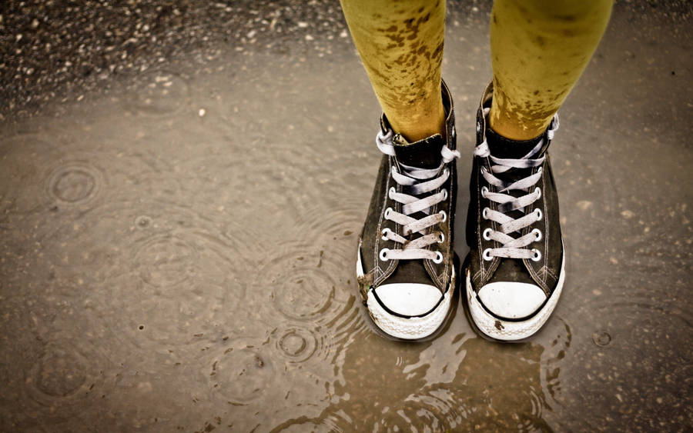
Camera-to-black canvas sneaker at [512, 234] range (m)? Just the number.
=> 0.582
What depth would a depth sensor at the camera report for the white rubber sole at [512, 326] (m)? Just the number.
=> 0.564
Is the shoe tongue at [510, 145] at less than 0.3 m from the camera?
=> no
